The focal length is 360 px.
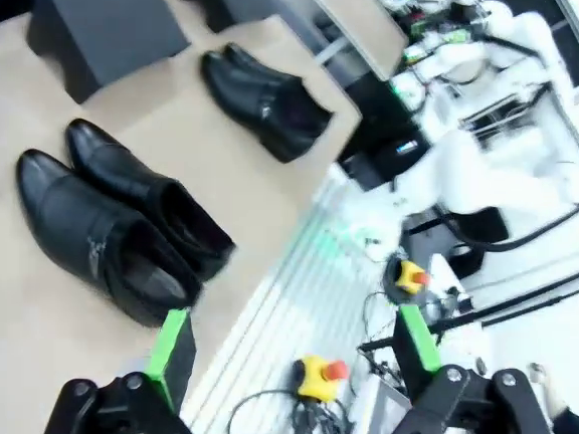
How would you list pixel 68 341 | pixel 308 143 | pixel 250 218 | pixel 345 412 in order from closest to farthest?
1. pixel 68 341
2. pixel 250 218
3. pixel 308 143
4. pixel 345 412

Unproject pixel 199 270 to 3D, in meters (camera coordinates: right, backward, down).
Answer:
(-0.101, -0.397, 0.060)

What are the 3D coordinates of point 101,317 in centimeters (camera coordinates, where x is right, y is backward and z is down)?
(-21.6, -36.9, 11.5)

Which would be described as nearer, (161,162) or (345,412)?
(161,162)

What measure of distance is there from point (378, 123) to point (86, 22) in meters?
1.686

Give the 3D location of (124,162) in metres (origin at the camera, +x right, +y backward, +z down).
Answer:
(-0.199, -0.405, -0.066)

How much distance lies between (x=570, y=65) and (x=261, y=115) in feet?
13.347

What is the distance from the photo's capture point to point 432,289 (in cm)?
109.6

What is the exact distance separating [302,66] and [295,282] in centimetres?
56.3

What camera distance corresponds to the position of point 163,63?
1.914ft

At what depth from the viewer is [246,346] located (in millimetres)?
648

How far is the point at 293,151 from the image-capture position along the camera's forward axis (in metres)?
0.664

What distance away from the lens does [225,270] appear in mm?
518

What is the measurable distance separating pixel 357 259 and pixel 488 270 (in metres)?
2.274

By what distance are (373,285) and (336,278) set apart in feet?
0.504

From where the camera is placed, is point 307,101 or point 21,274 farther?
point 307,101

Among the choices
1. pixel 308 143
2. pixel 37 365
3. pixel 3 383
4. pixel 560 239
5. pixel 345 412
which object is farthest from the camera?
pixel 560 239

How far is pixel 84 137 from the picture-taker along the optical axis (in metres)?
0.394

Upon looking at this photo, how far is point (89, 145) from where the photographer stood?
1.291ft

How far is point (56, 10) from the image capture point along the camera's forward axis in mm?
357

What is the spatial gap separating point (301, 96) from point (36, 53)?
0.481 m

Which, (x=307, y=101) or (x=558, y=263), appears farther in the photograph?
(x=558, y=263)

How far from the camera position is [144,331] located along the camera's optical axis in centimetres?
39.9
